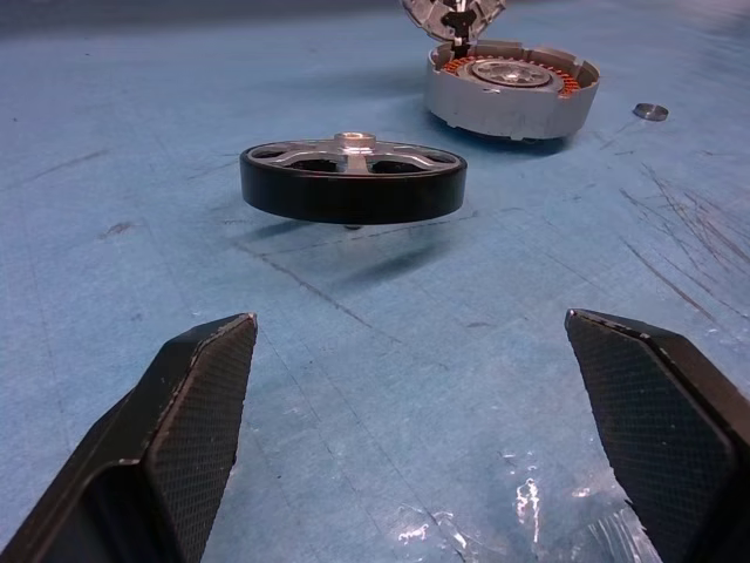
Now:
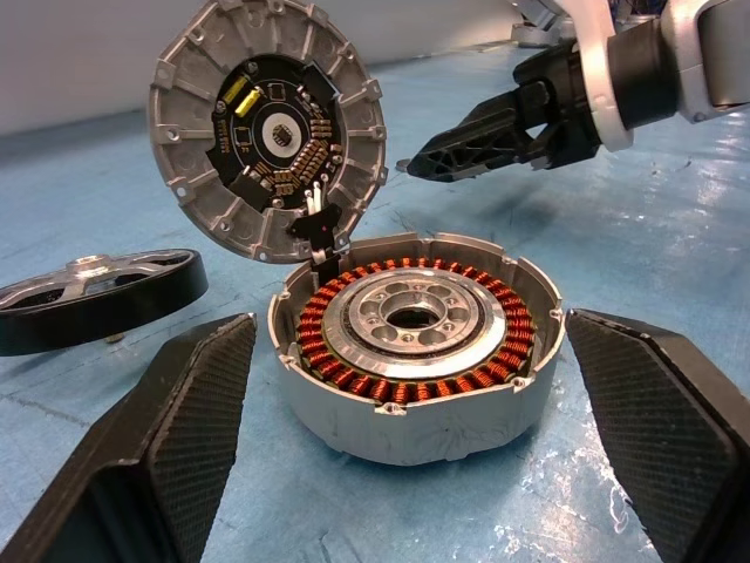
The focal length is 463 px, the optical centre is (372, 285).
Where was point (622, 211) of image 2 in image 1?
out of view
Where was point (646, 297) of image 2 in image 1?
out of view
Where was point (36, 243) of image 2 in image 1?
[256, 107]
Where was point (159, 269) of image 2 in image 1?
[437, 165]
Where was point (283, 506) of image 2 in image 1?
[565, 459]
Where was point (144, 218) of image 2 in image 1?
[357, 106]
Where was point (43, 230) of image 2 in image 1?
[260, 96]
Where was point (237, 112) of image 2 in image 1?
out of view
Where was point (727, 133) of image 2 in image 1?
out of view
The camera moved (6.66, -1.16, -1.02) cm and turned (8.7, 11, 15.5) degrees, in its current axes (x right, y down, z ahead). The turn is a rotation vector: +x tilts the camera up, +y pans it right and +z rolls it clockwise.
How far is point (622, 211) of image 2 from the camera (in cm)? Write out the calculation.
Same point in image 1: out of view, so can't triangulate
Depth: about 30.0 cm
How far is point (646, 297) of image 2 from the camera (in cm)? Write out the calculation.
Same point in image 1: out of view, so can't triangulate
Depth: about 21.6 cm
